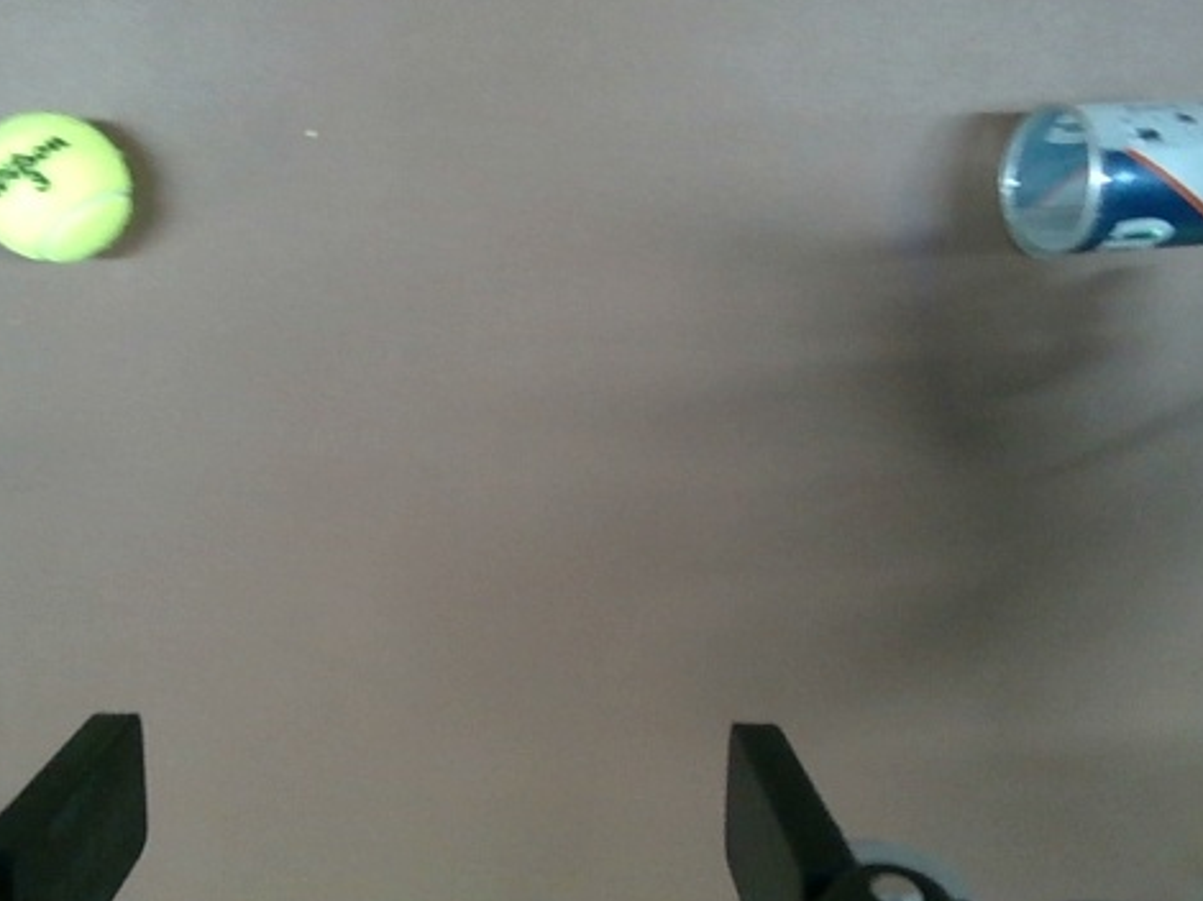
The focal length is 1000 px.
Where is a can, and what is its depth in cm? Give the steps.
Position in the image: (1168, 175)
Edges: (1151, 103), (1157, 249)
Span in pixels = √((1157 - 1151)² + (249 - 103)²) = 146 px
Physical span ≈ 6.9 cm
Distance = focal length · physical span / span in pixels = 1000 · 6.9 / 146 = 47.3 cm
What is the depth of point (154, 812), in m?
0.59
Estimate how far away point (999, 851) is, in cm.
64.6
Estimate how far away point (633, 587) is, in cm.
57.6
